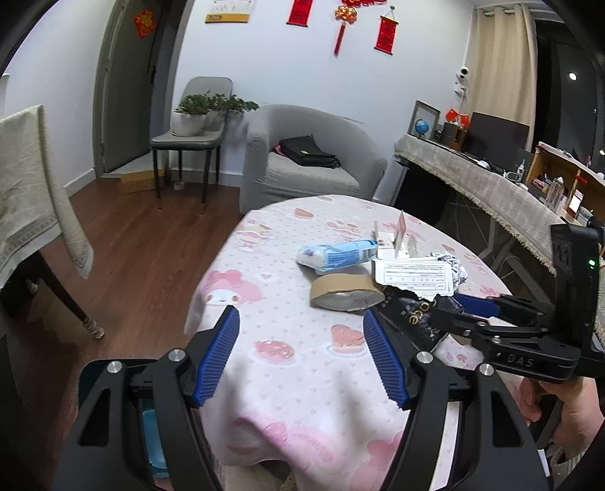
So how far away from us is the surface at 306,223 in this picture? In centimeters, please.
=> 33 cm
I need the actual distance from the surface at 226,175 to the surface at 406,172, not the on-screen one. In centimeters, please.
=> 128 cm
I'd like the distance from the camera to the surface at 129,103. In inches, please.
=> 58 in
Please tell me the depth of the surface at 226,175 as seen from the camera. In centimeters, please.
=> 159 cm
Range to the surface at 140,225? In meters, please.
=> 1.05 m
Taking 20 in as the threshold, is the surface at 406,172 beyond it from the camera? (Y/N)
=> Y
